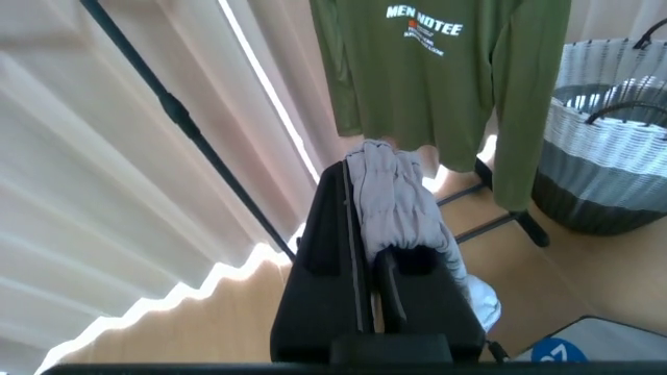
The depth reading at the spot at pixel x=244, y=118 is ninety-one centimetres.
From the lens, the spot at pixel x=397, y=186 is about nine centimetres away.
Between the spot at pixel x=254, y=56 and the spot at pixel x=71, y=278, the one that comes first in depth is the spot at pixel x=254, y=56.
